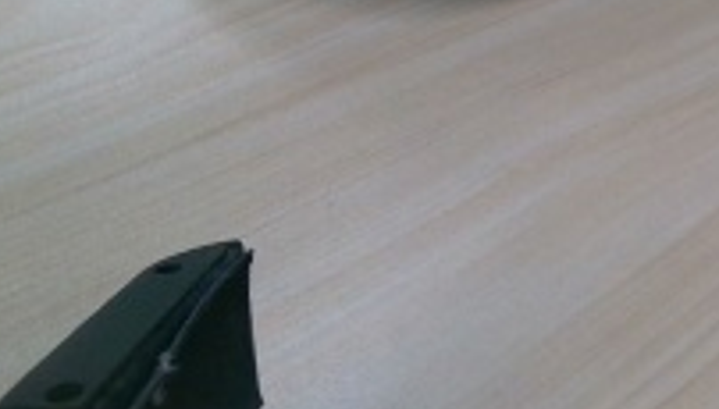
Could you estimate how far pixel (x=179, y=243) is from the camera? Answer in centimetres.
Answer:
about 16.5 centimetres
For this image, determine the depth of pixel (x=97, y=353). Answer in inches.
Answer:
about 2.9 inches
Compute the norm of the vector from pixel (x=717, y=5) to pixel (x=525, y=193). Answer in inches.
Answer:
about 4.6 inches
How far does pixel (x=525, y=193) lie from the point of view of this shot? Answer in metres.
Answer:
about 0.186 metres
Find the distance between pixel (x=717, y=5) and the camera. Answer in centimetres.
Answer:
about 24.5 centimetres
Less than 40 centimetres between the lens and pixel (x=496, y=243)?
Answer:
yes
